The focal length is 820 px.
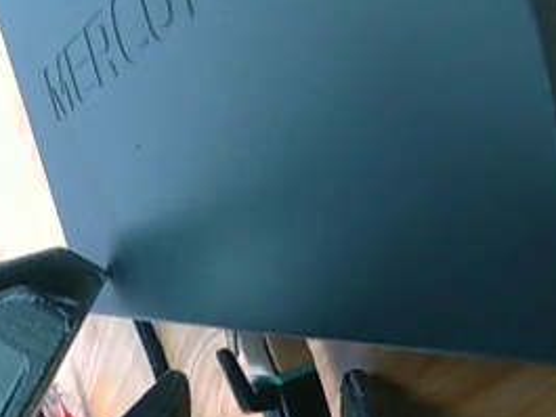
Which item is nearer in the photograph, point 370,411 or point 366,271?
point 366,271

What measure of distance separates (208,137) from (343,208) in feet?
0.103

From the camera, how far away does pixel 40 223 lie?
1.093 ft

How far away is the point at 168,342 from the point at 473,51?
0.595 feet

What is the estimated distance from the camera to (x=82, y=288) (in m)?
0.172

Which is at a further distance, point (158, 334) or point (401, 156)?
point (158, 334)

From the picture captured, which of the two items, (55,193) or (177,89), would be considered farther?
(55,193)

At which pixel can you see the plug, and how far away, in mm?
[288, 401], 138 mm

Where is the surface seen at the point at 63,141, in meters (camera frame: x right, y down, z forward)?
(-0.046, -0.014, 0.177)

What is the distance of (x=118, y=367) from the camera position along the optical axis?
289mm

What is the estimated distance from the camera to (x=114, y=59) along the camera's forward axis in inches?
5.40

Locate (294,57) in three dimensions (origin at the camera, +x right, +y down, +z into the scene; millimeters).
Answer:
(2, -16, 90)

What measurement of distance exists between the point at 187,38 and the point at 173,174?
0.025 meters

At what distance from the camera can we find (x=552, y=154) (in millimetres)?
62

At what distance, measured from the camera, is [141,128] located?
0.443 ft

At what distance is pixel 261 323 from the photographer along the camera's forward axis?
11.6 centimetres

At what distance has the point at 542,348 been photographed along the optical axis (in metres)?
0.068
